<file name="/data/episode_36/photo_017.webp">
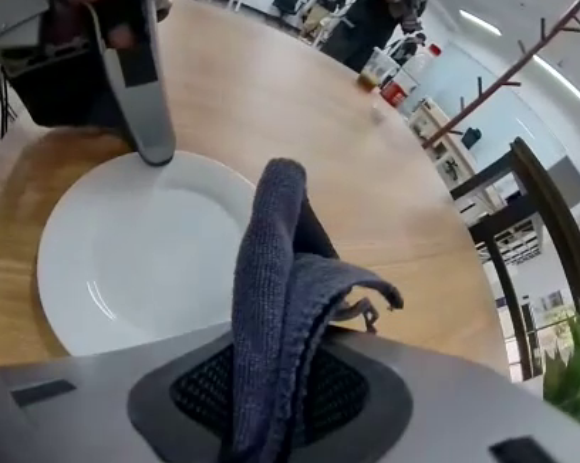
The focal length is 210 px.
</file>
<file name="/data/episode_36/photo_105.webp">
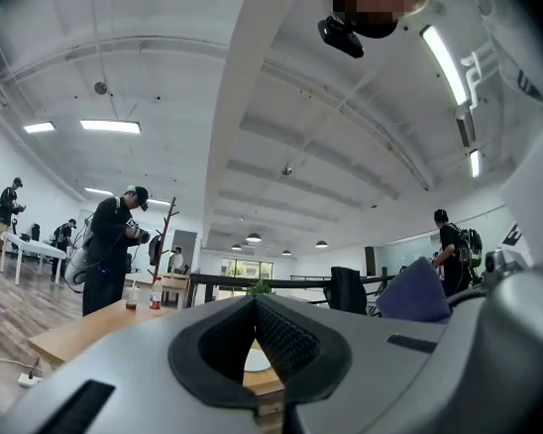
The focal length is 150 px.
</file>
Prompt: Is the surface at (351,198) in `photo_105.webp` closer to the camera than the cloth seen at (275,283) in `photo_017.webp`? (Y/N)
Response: N

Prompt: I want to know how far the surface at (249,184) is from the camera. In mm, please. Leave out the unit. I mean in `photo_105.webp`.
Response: 4658

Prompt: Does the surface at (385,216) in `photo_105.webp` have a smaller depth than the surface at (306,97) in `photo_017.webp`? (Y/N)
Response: N

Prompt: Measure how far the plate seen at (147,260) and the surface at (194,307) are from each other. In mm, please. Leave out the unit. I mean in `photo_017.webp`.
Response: 39

